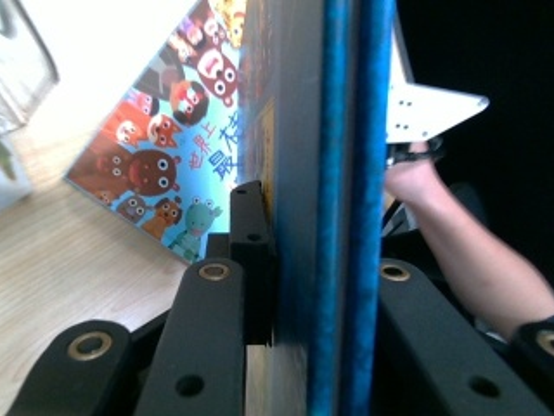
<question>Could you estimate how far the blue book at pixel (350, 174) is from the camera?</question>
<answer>55 mm</answer>
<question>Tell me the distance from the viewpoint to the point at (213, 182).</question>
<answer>368 mm</answer>
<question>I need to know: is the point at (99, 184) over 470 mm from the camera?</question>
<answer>no</answer>
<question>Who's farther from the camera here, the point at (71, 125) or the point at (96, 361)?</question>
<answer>the point at (71, 125)</answer>
